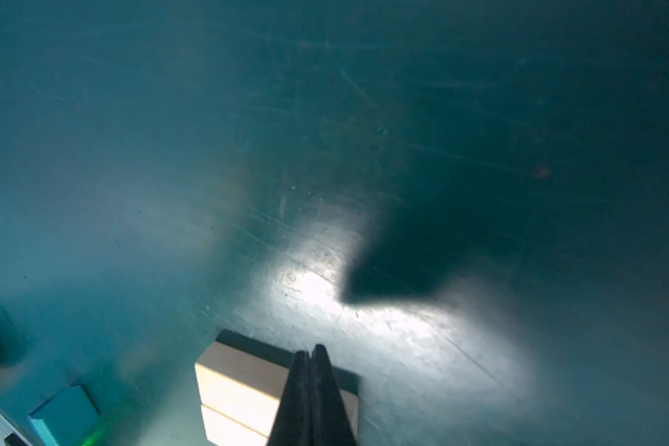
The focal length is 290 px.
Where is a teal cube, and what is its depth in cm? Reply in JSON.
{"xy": [61, 420], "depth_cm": 22.5}
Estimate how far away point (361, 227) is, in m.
0.095
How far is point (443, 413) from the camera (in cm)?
10.2
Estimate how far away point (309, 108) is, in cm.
9.1
